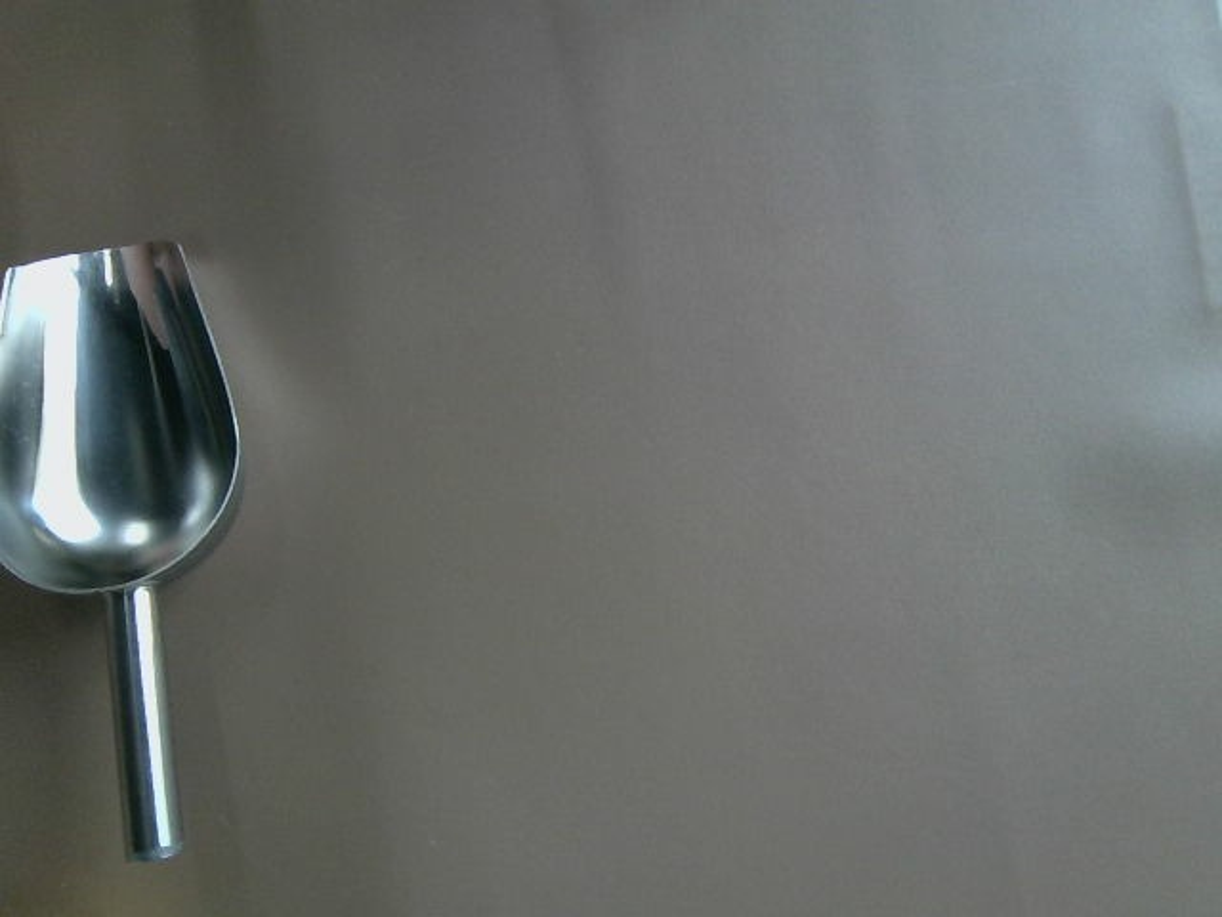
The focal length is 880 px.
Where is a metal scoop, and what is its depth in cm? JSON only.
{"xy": [113, 440], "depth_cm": 35.3}
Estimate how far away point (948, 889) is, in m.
0.382
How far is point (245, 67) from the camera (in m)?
0.385
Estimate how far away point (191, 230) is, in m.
0.378
